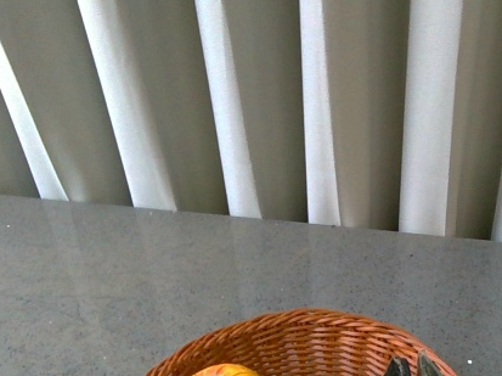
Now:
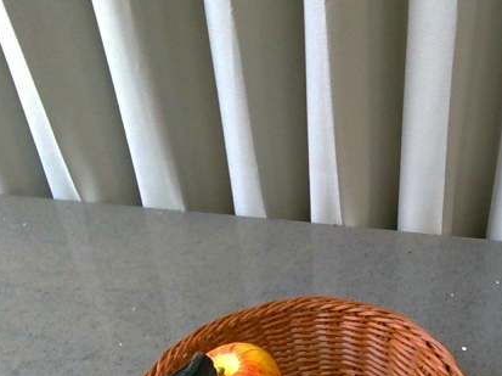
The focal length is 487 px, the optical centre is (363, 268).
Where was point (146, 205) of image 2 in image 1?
[136, 204]
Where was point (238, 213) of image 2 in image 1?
[232, 213]
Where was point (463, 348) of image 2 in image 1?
[469, 361]
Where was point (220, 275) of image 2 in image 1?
[212, 281]
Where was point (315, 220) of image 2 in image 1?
[312, 221]
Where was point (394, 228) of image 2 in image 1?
[395, 229]
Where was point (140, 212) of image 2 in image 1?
[130, 212]
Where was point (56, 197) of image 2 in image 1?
[43, 197]
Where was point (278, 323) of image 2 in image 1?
[271, 338]
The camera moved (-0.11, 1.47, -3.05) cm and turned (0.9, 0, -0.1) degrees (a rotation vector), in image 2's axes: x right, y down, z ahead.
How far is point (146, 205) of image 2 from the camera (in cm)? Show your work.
In image 1: (136, 204)
Lens distortion: small
With the camera's turn undone = (136, 204) rotated by (-0.9, 0, 0.1) degrees = (137, 211)
Disparity in x = 137 − 146 = -9 px, too small to triangulate
Depth ≈ 77.0 cm
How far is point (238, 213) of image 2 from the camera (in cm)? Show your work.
In image 1: (232, 213)
Lens distortion: small
With the camera's turn undone = (232, 213) rotated by (-0.9, 0, 0.1) degrees = (232, 221)
Disparity in y = 221 − 213 = 8 px, too small to triangulate
Depth ≈ 74.3 cm
